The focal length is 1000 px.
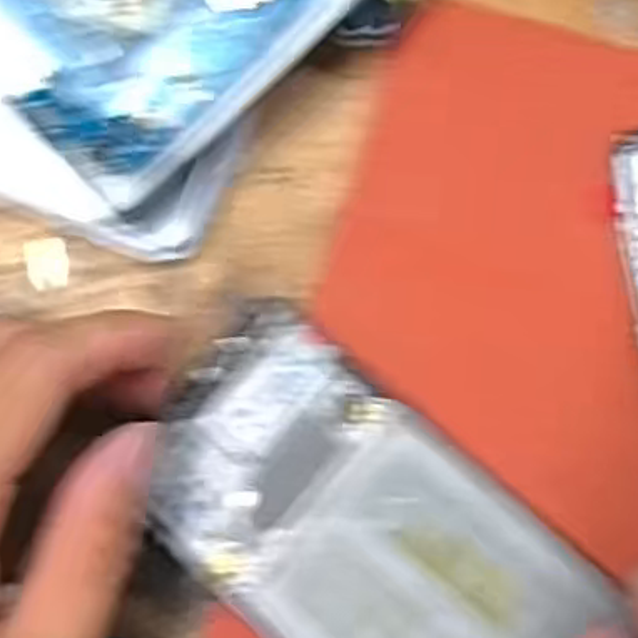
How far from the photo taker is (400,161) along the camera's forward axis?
294 mm

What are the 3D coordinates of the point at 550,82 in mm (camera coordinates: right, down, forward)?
(67, -69, 290)

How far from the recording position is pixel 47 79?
275 millimetres

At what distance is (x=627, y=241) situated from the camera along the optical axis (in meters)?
0.291

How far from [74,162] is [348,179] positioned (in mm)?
82

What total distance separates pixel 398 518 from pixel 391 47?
13.8cm

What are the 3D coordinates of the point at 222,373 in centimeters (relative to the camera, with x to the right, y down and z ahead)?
(-2.7, 1.5, 28.1)

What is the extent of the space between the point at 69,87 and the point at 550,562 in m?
0.185

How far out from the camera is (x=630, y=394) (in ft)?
0.949

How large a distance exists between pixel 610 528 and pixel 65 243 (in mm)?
175

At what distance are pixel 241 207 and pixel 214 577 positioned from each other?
0.345 ft

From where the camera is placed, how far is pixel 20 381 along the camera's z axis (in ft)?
0.723

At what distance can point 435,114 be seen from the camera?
0.293 meters

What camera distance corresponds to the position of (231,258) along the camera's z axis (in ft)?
0.964

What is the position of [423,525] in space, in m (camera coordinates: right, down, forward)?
(0.028, 0.055, 0.278)

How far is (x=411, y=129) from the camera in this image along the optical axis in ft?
0.961

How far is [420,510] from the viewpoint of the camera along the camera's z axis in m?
0.278
